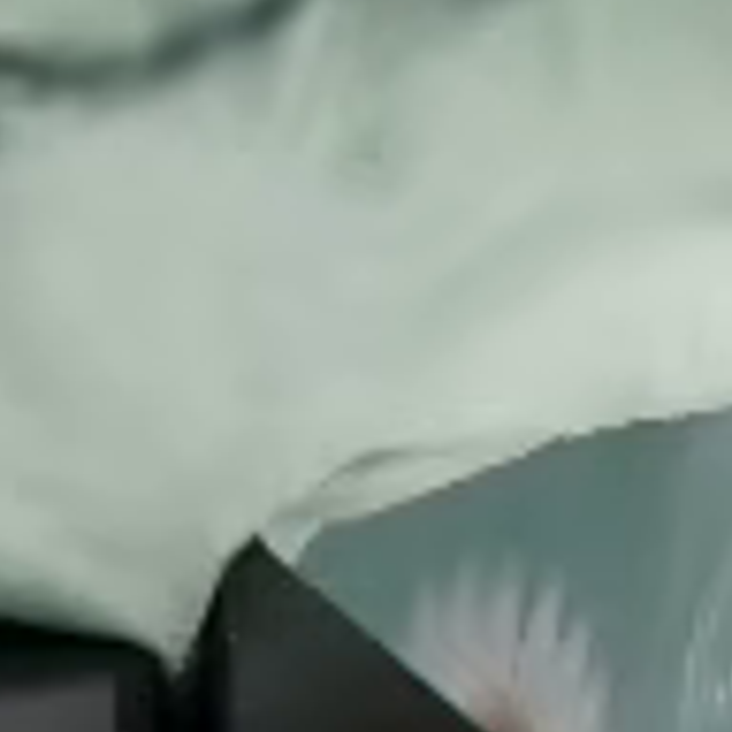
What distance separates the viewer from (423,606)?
1.749 feet

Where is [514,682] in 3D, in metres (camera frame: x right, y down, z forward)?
(0.044, 0.095, 0.561)

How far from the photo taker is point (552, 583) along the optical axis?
22.64 inches

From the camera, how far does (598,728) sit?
58.8 centimetres

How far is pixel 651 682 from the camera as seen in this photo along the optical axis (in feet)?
1.996

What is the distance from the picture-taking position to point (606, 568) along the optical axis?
1.948ft

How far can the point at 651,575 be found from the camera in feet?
2.004

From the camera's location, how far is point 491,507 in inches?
21.86

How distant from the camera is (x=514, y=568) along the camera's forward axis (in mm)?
562

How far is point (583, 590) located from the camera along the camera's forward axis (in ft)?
1.920
